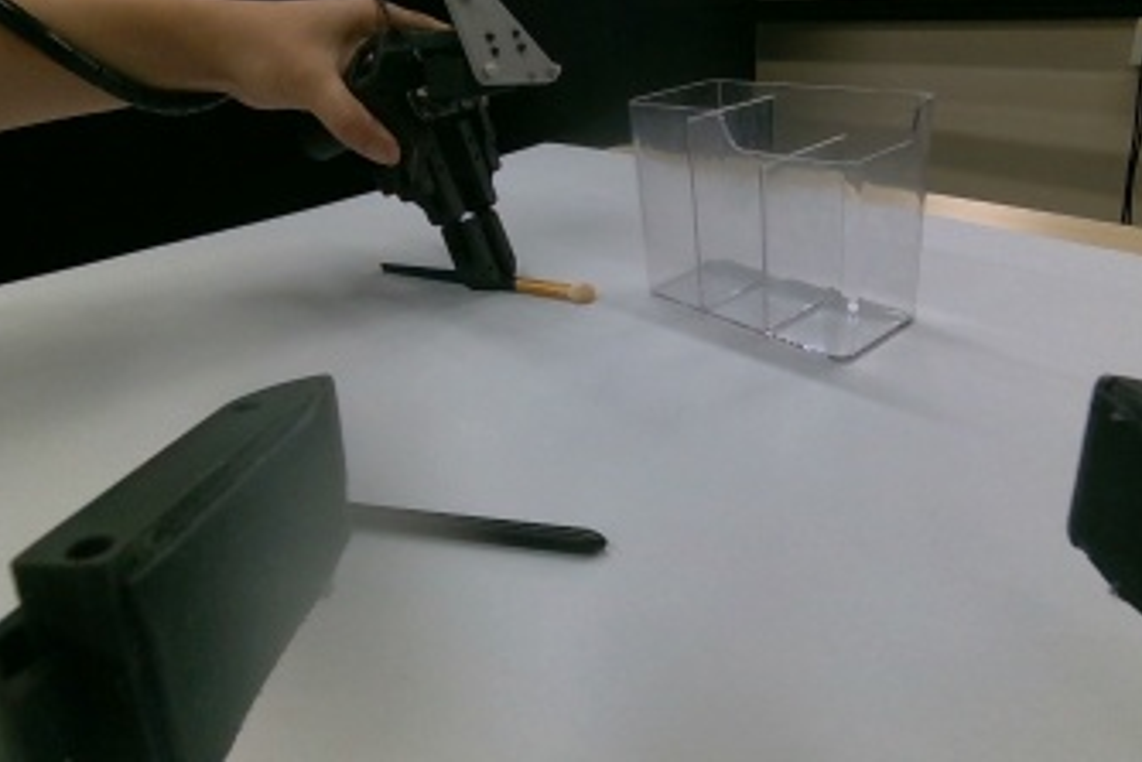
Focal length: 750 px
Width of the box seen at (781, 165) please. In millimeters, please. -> About 129 mm
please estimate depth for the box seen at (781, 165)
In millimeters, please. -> About 295 mm
